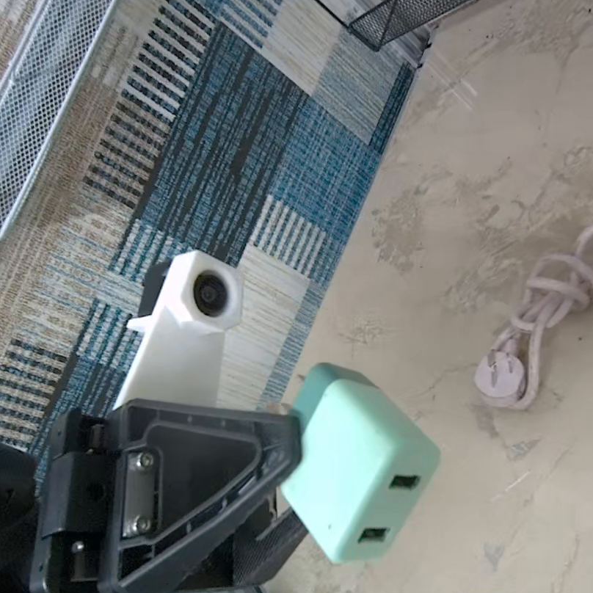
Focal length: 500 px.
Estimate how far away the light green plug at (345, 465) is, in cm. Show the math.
Actual span ≈ 4.3 cm
Endpoints: (307, 530), (386, 397)
Span in the image = √((386 - 307)² + (530 - 397)²) = 155 px
Distance = focal length · actual span / span in the image = 500 · 4.3 / 155 = 13.9 cm
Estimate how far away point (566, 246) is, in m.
0.388
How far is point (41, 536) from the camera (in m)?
0.177
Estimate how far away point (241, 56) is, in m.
0.633
